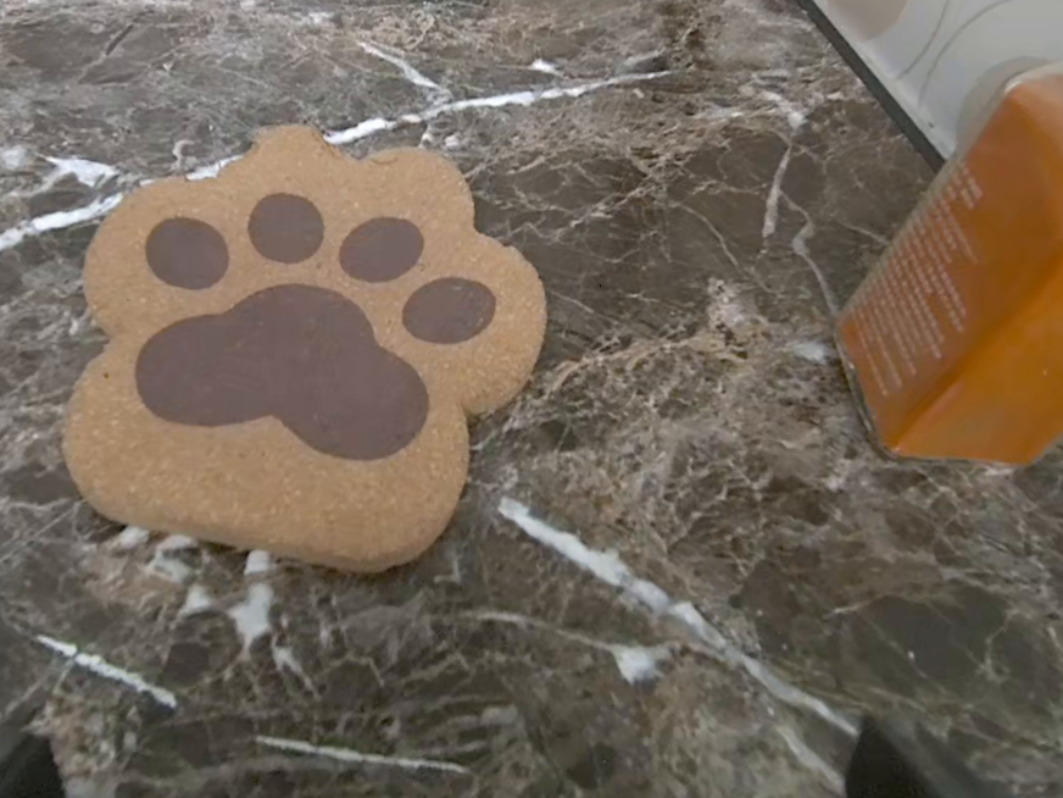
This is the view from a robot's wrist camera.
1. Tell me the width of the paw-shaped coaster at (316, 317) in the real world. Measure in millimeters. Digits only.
109
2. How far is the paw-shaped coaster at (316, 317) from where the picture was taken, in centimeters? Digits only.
20
